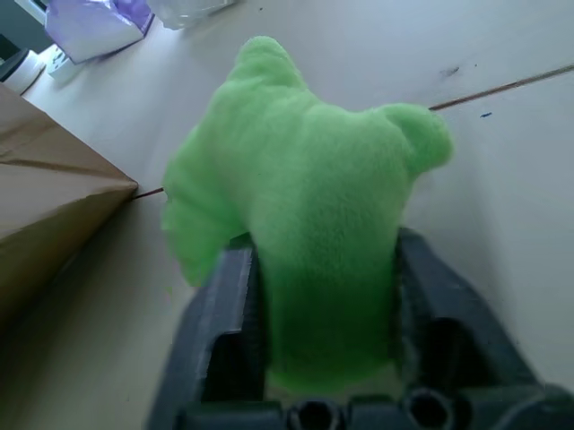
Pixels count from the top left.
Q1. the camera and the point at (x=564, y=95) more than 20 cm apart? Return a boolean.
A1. False

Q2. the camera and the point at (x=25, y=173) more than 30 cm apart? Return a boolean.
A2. False

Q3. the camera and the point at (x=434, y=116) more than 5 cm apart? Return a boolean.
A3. True

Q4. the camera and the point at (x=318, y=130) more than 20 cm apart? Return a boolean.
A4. False

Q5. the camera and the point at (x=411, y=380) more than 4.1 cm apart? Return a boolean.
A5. True

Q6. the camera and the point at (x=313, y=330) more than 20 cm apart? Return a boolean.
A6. False

